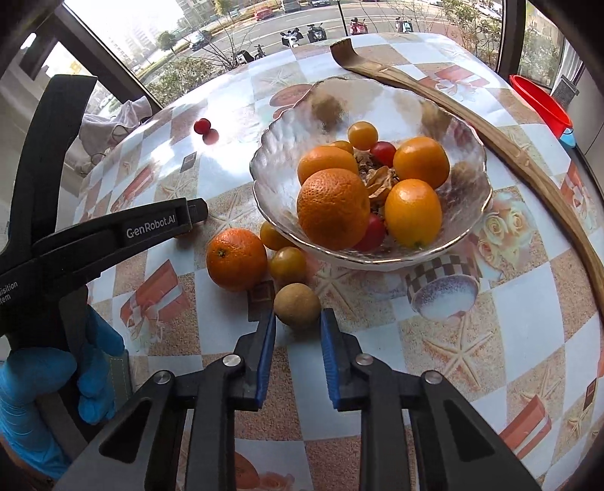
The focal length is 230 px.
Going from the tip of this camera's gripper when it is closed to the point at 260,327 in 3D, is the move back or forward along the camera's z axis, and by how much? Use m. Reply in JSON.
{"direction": "back", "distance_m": 0.026}

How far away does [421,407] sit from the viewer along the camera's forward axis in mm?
58

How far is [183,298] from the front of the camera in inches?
6.48

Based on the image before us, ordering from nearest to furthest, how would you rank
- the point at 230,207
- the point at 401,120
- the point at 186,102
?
the point at 401,120, the point at 230,207, the point at 186,102

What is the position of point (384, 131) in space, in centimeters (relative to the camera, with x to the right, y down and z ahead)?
(6.4, -9.2, 14.2)

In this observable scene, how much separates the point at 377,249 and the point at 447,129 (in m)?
0.090

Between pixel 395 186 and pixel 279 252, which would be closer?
pixel 395 186

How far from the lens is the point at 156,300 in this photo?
6.84 inches

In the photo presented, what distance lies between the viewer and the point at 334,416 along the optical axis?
11.0 centimetres

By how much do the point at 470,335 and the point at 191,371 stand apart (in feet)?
0.617

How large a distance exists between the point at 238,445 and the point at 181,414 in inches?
3.57

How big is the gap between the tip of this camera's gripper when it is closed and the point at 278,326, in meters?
0.016

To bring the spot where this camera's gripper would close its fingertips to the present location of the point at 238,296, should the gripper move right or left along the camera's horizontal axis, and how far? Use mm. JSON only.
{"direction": "left", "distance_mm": 40}

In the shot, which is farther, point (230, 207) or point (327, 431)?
point (230, 207)

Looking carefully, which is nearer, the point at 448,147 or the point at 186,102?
the point at 448,147

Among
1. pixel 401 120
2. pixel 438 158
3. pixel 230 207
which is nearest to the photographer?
pixel 438 158

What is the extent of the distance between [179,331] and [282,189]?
13.0cm

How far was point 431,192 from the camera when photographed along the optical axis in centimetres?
10.0

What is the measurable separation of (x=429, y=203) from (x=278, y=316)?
97 mm

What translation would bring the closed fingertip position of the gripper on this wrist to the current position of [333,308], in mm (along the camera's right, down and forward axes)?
(20, -8, 2)

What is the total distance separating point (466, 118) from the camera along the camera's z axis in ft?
0.421

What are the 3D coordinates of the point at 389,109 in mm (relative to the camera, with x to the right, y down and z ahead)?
(64, -103, 128)

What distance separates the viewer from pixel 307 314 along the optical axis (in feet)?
0.389

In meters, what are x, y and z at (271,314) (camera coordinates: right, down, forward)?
(-0.012, 0.028, 0.115)

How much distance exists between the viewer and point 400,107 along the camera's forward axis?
121 mm

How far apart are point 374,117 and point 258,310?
0.157 meters

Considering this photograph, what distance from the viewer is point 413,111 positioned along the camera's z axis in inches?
4.59
